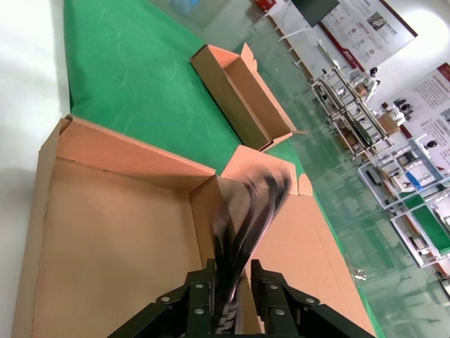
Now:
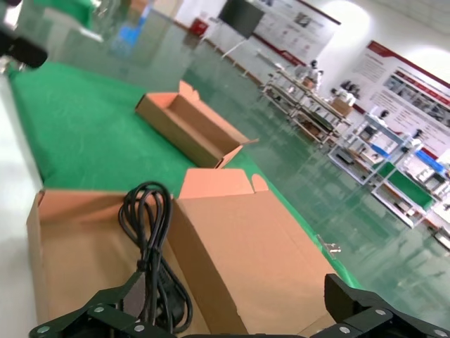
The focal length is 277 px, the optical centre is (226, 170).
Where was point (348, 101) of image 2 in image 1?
[397, 120]
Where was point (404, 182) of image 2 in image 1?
[429, 220]
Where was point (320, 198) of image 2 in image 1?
[337, 210]
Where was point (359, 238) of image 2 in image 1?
[362, 259]
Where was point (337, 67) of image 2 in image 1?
[396, 82]
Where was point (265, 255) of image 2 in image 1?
[301, 270]
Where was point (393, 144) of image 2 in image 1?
[430, 177]
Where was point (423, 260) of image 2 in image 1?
[421, 302]
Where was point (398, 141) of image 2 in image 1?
[436, 177]
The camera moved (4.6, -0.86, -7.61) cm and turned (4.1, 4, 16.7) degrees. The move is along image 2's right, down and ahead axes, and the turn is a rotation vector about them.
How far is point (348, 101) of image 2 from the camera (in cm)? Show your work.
In image 1: (397, 120)
Lens distortion: small
With the camera's turn undone = (397, 120) rotated by (-4.1, -4, -16.7) degrees = (352, 100)
Parallax in x = 352 − 348 = 4 px, too small to triangulate
Depth by eye ≈ 508.2 cm
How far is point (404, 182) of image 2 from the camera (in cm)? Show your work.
In image 1: (429, 220)
Lens distortion: small
With the camera's turn undone = (429, 220) rotated by (-4.1, -4, -16.7) degrees = (410, 182)
Parallax in x = 410 − 404 = 6 px, too small to triangulate
Depth by eye ≈ 426.1 cm
